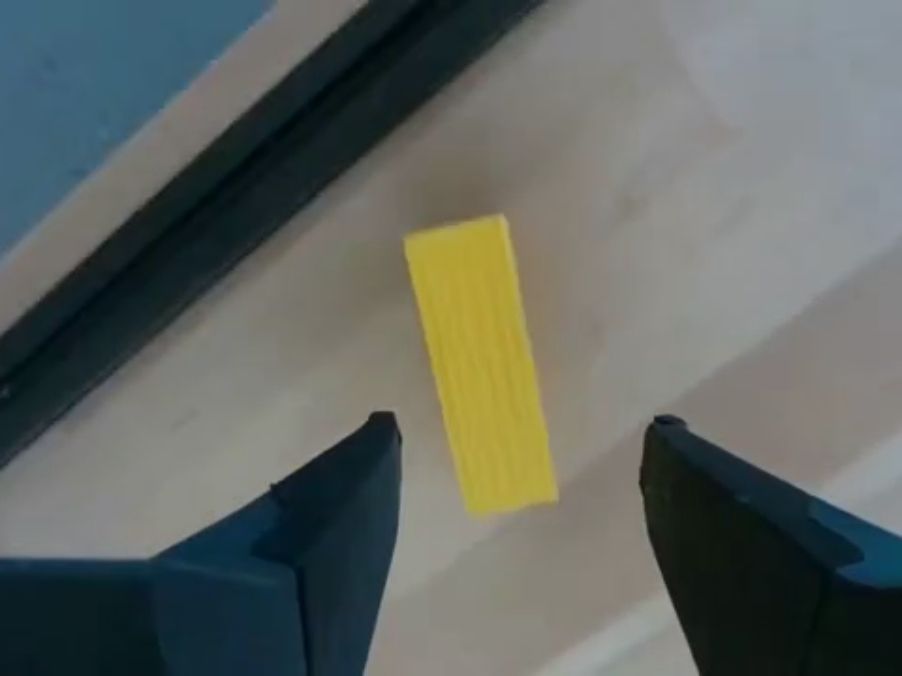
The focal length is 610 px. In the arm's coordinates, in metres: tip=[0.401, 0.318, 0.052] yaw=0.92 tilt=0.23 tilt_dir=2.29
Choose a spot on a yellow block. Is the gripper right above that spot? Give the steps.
Yellow block: at (480, 365)
Going straight down, the gripper lands at: (500, 405)
Gap right in the image ≈ -0.005 m
Gap up in the image ≈ 0.010 m
Image right, in the arm's axes = (cos(yaw), sin(yaw)) = (cos(0.92), sin(0.92)) = (0.606, 0.796)
Image up, in the arm's axes = (-sin(yaw), cos(yaw)) = (-0.796, 0.606)
Move = gap right × image right + gap up × image up = -0.005 × (0.606, 0.796) + 0.010 × (-0.796, 0.606) = (-0.011, 0.002) m
Target = tip + move = (0.401, 0.318) + (-0.011, 0.002) = (0.390, 0.320) m
Distance to move = √((-0.011)² + 0.002²) = 0.011 m
Lined up (within 0.02 m)? 0.011 < 0.02, so yes
